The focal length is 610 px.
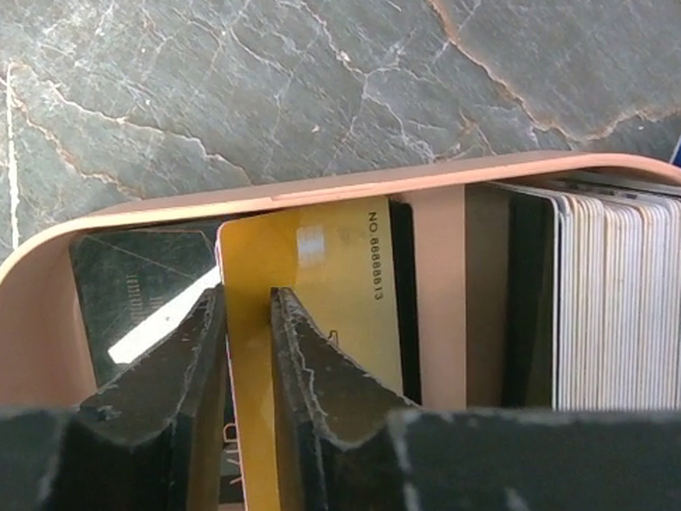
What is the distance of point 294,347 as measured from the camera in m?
0.102

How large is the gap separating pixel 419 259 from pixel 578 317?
0.061 meters

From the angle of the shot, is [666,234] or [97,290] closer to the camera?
[666,234]

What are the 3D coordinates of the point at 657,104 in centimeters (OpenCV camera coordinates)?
(8.8, -4.3, 18.3)

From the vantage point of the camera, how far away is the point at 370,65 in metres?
0.177

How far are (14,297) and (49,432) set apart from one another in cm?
13.9

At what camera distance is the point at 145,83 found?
17.5cm

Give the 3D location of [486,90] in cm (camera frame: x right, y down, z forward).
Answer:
(4.1, -4.7, 18.0)

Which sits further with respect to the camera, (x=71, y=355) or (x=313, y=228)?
(x=71, y=355)

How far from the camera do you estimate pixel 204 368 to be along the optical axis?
9.2cm

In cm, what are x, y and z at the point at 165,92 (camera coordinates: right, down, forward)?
(-5.3, -4.9, 17.6)

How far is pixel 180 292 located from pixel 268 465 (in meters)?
0.059

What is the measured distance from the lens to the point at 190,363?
0.303ft

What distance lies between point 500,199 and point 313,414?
0.317 ft

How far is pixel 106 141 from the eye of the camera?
178 millimetres

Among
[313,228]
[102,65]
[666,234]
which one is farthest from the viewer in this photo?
[102,65]

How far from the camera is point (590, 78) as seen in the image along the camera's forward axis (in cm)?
18.1

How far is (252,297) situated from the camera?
145 millimetres

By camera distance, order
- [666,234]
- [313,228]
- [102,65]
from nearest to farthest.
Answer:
[666,234], [313,228], [102,65]

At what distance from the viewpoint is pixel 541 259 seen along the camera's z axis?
0.135m

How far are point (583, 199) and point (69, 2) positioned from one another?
149mm

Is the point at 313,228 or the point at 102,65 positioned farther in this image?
the point at 102,65

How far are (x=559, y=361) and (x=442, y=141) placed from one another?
2.95 inches
